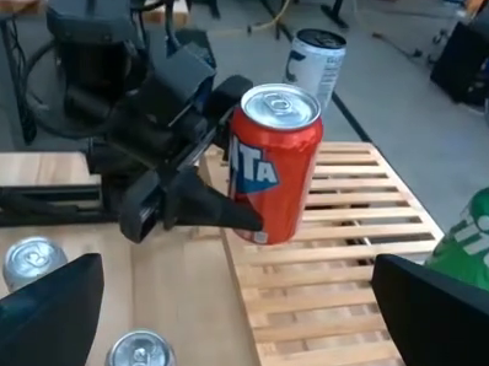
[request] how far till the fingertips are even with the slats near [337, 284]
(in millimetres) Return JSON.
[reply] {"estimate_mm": 239}
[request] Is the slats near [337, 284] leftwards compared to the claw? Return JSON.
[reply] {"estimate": false}
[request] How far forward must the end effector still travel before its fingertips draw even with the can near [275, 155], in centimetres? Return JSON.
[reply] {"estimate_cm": 17.2}
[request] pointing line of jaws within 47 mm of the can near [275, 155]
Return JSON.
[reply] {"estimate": true}
